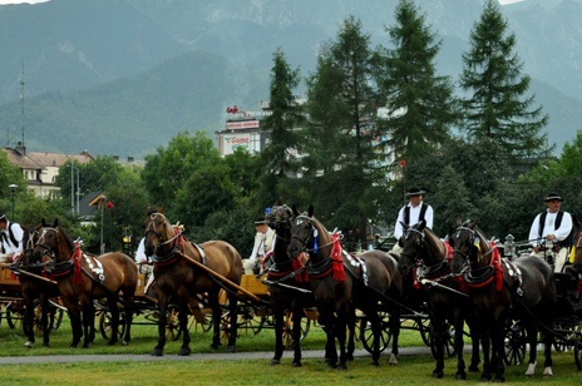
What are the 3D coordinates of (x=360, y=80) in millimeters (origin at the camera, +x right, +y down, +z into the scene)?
(4915, -7931, 79469)

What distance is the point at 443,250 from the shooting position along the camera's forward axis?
1980 centimetres

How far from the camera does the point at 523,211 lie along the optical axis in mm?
64999

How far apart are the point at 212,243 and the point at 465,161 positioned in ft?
148

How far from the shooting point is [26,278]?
25.4 metres

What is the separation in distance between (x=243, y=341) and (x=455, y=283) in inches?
363

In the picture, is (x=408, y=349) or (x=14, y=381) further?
(x=408, y=349)

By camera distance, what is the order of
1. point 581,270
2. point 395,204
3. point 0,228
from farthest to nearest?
point 395,204 > point 0,228 > point 581,270

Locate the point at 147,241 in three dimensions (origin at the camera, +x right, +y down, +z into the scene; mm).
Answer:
(-2922, 982, 23141)

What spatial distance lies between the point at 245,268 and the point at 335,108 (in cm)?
5076

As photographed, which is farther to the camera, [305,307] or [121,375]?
[305,307]

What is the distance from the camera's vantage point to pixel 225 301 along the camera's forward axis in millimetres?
27394

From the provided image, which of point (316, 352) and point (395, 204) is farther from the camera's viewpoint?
point (395, 204)

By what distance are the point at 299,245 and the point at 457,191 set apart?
4600 cm

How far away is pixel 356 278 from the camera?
21554mm

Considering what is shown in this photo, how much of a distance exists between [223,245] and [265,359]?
4.29 metres

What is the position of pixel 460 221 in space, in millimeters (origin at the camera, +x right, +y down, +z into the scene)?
(2846, 474, 18824)

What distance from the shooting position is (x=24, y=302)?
1102 inches

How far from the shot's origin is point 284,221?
830 inches

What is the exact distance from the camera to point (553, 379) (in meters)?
19.7

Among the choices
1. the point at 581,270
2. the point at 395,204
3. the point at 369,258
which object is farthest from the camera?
the point at 395,204

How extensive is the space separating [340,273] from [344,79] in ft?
195

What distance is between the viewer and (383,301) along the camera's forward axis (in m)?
22.3
